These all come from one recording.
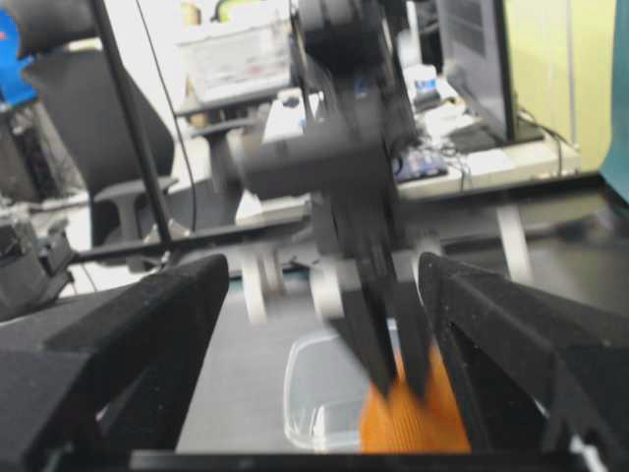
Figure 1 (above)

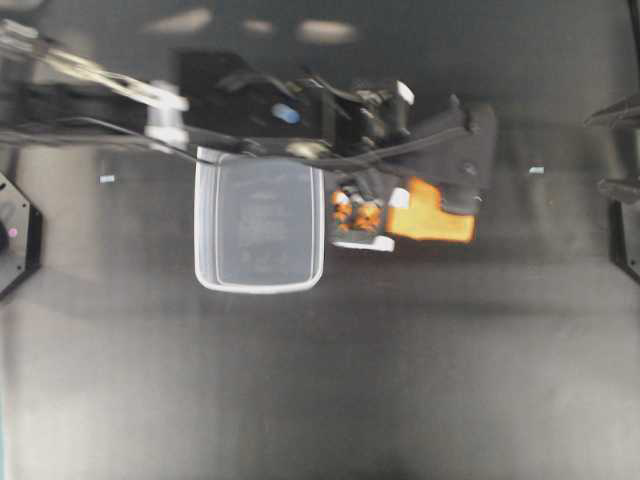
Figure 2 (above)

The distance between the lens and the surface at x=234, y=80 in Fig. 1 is 2.066 metres.
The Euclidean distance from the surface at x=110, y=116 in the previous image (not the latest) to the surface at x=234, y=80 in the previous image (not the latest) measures 0.522 metres.
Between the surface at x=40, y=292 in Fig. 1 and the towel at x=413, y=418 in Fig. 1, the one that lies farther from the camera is the surface at x=40, y=292 in Fig. 1.
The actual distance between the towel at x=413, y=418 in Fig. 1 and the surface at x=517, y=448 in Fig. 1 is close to 0.175 metres.
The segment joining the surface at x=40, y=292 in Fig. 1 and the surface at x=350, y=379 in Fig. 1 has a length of 0.490 metres.
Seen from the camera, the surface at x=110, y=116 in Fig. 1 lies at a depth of 1.670 metres.
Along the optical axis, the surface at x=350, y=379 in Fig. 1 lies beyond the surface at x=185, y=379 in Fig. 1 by 0.441 metres.
